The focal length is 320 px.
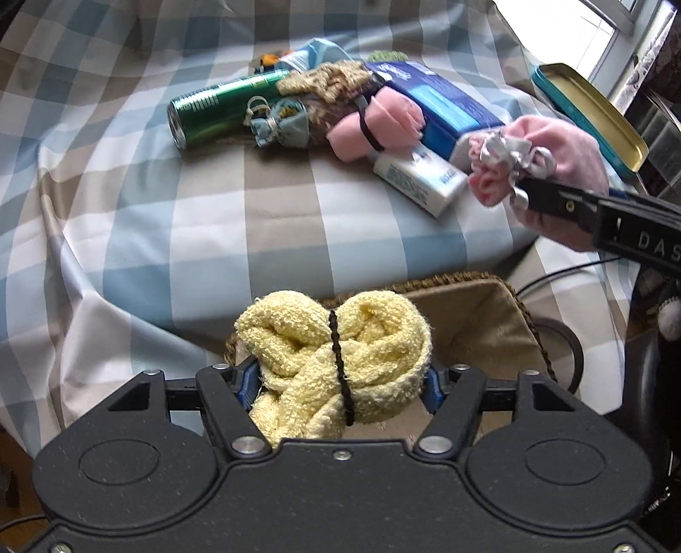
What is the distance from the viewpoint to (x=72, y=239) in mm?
209

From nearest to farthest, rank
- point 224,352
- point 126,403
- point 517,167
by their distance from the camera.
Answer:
point 126,403 → point 517,167 → point 224,352

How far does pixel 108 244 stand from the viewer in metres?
0.22

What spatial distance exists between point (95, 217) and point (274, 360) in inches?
9.87

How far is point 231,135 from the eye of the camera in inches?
11.40

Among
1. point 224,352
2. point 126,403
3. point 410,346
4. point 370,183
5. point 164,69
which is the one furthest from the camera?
point 164,69

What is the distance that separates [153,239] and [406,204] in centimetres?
22.4

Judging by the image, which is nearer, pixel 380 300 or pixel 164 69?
pixel 380 300

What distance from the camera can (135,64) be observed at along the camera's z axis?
361 millimetres

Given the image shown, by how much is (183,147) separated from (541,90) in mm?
665

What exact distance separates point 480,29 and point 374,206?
592 millimetres

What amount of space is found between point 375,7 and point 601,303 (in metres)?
0.60

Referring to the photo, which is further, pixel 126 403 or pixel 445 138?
pixel 445 138

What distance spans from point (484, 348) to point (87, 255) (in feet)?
1.20

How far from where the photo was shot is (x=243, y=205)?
0.25 m

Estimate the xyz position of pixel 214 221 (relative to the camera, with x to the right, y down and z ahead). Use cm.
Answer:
(-10.7, -4.6, 24.3)

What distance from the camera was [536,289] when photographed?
274 millimetres

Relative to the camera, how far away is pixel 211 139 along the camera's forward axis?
10.98 inches

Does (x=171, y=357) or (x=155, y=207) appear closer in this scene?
(x=171, y=357)

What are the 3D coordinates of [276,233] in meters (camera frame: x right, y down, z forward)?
(-0.054, -0.035, 0.247)

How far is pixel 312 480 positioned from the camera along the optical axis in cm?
4.9

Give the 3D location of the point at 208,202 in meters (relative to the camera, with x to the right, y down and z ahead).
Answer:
(-0.117, -0.064, 0.251)

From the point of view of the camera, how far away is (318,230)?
0.835 feet
